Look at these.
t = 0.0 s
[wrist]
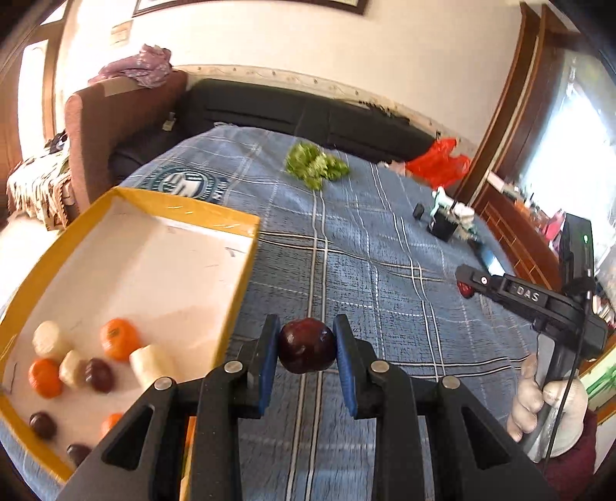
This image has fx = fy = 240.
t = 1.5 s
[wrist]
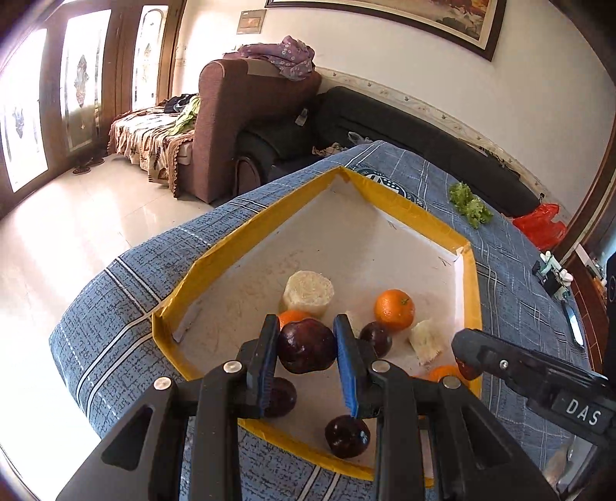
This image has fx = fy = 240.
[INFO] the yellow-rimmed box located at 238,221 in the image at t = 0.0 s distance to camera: 27.3 cm.
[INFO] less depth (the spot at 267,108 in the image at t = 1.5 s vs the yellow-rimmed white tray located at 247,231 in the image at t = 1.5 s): The yellow-rimmed white tray located at 247,231 in the image at t = 1.5 s.
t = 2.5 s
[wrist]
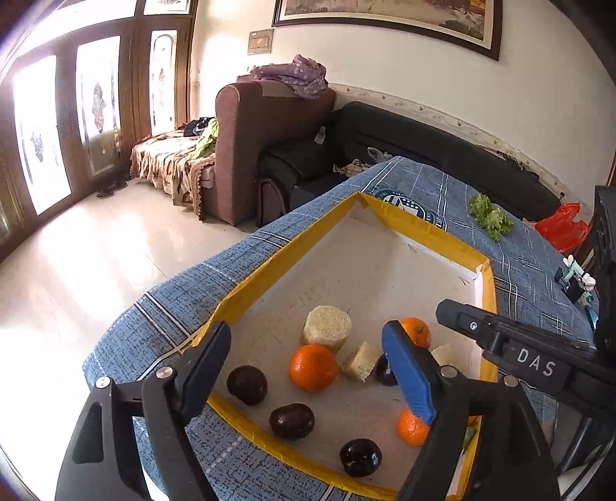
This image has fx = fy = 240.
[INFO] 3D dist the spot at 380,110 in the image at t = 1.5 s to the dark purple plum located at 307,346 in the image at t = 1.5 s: 167.6 cm.
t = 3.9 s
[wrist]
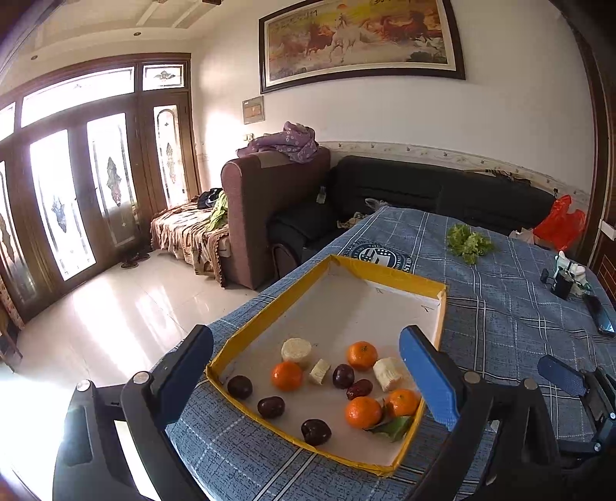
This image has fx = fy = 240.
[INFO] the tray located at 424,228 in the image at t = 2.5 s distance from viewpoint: 31.2 cm.
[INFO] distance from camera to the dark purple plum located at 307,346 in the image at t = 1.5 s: 10.2 cm.
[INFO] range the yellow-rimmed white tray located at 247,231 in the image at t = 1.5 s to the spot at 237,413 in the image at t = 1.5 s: 14.7 cm.
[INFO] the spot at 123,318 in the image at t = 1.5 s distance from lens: 13.0 cm.
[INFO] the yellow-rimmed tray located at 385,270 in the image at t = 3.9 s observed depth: 40.9 cm.
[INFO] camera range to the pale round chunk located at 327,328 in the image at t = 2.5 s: 17.3 cm.
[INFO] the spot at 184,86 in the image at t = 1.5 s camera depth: 204.9 cm.
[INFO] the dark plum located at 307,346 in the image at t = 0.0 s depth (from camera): 10.3 cm.
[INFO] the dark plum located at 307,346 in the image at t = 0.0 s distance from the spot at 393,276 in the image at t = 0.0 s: 24.6 cm.
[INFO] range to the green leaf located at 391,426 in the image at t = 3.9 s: 17.9 cm.
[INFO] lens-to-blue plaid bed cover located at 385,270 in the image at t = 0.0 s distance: 32.2 cm.
